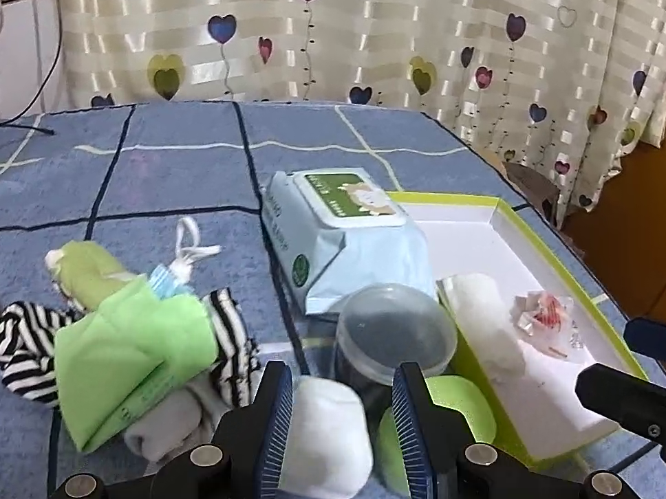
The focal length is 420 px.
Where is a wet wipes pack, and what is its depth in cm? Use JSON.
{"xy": [341, 239], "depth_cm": 27.9}
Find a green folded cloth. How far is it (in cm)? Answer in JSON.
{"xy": [121, 356], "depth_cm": 18.8}
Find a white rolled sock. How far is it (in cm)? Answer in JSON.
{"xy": [324, 445], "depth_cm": 18.9}
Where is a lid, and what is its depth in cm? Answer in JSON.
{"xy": [393, 332], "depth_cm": 23.5}
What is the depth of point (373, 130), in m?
0.612
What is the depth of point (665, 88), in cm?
74.7
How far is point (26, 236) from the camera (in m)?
0.312
